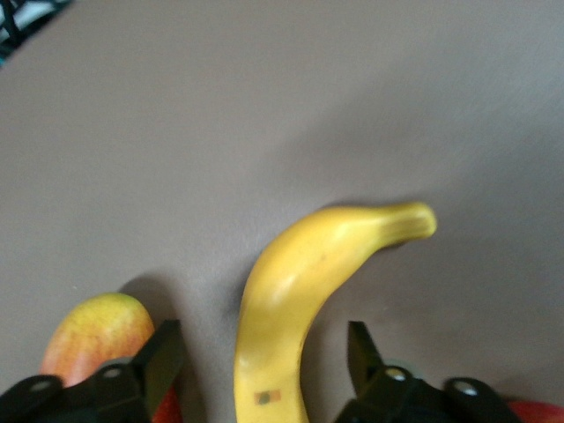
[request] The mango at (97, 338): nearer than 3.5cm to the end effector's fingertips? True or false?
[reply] False.
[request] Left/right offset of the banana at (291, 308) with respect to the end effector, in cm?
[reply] Relative to the jaws, the side-to-side position of the banana at (291, 308) is 1.3cm right.
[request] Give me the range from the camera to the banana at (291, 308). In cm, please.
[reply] From the look of it, the banana at (291, 308) is 15.2cm from the camera.
